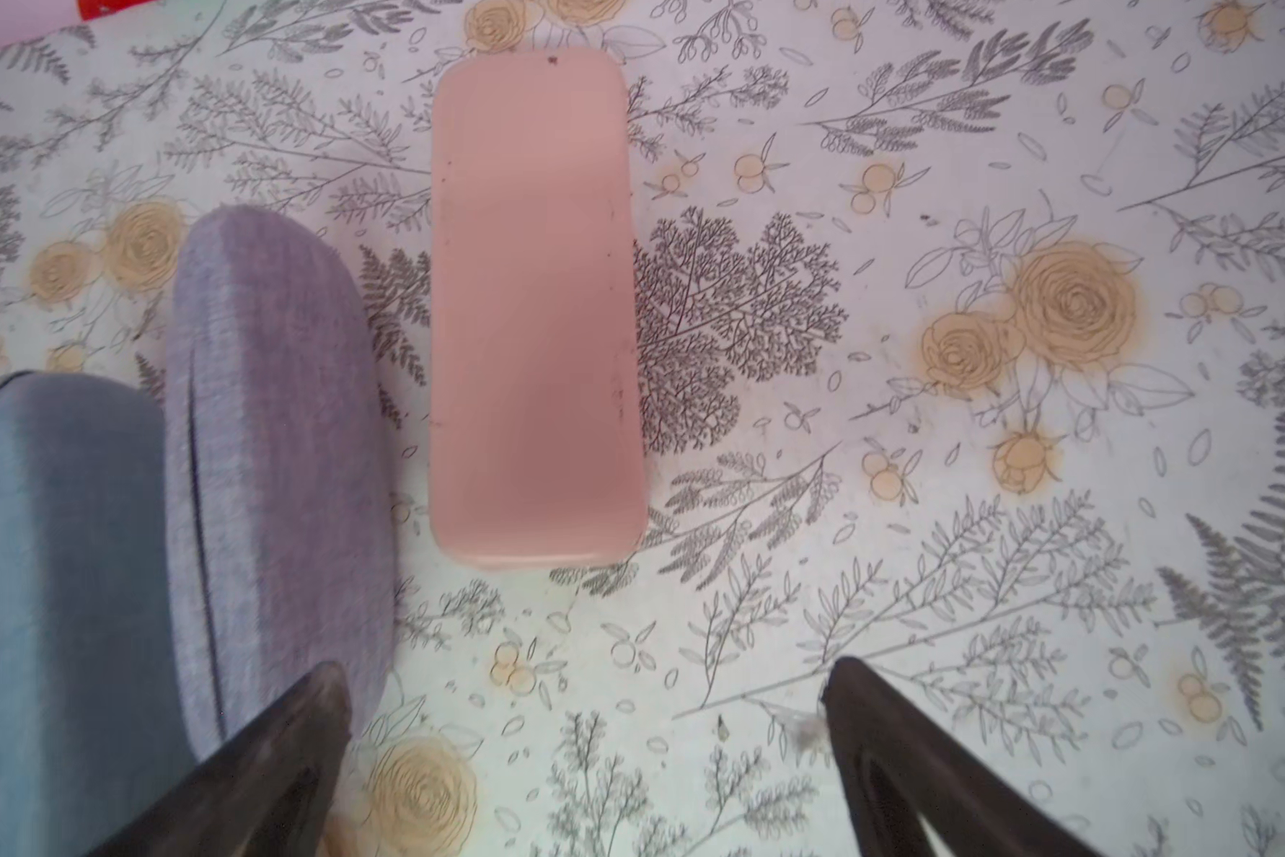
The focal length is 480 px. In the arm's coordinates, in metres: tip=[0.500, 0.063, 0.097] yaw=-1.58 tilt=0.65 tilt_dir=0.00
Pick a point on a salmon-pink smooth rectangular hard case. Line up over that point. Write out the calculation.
Salmon-pink smooth rectangular hard case: at (537, 467)
Where the gripper would land: (589, 612)
Error right in the image ~ -0.016 m
Error up in the image ~ 0.046 m
Image right, in the arm's axes = (cos(yaw), sin(yaw)) = (cos(-1.58), sin(-1.58)) = (-0.009, -1.000)
Image up, in the arm's axes = (-sin(yaw), cos(yaw)) = (1.000, -0.009)
Move = error right * image right + error up * image up = -0.016 * (-0.009, -1.000) + 0.046 * (1.000, -0.009) = (0.046, 0.016) m
New position = tip + move = (0.500, 0.063) + (0.046, 0.016) = (0.546, 0.079) m
Length of the move = sqrt(0.046**2 + 0.016**2) = 0.049 m
Lined up before the move (within 0.02 m)? 0.049 >= 0.02, so no
